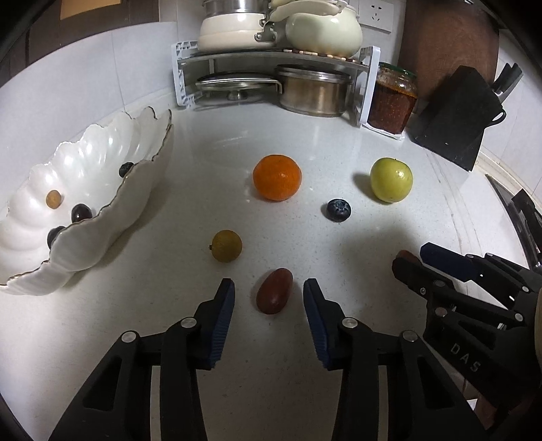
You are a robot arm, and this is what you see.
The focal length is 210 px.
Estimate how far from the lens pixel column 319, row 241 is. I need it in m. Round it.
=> 0.16 m
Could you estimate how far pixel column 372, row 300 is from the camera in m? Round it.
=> 0.13 m
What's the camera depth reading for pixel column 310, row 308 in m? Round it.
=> 0.09 m
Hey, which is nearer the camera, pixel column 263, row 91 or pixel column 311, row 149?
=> pixel column 311, row 149
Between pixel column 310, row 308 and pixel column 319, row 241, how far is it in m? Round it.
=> 0.08 m
